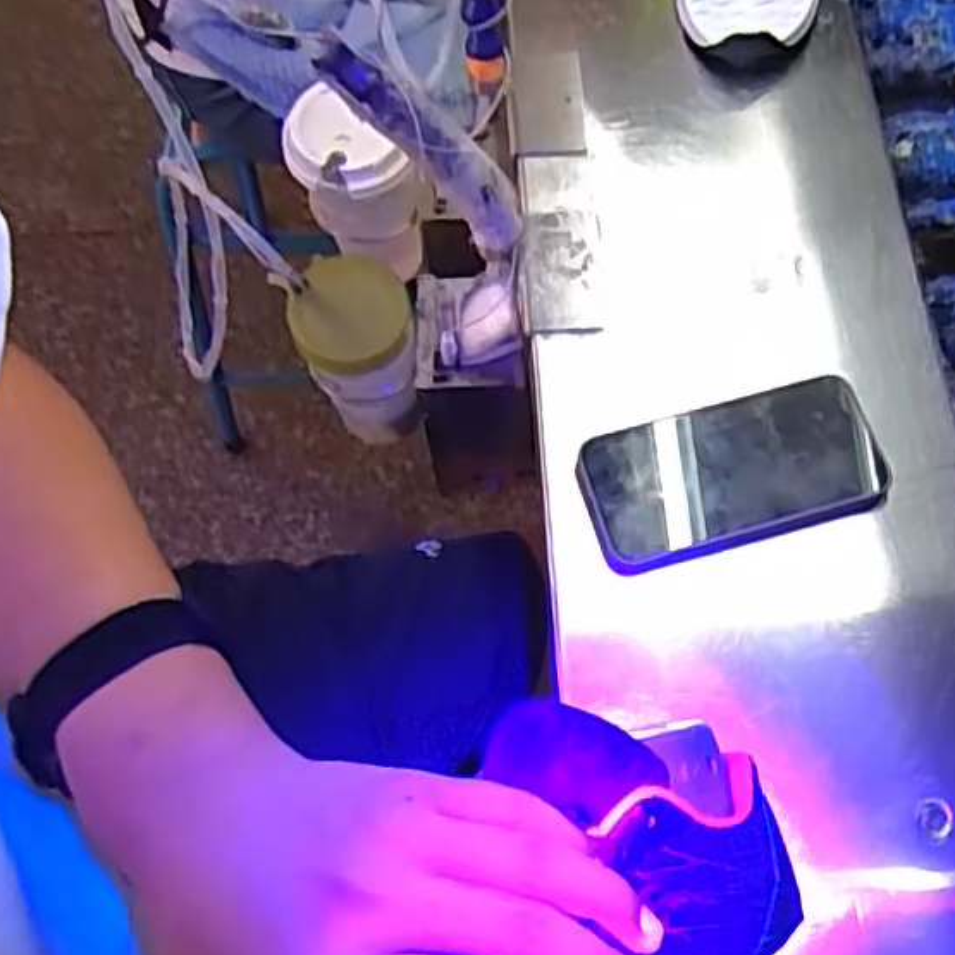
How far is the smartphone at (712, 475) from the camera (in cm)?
54.4
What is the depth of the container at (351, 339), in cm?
67.2
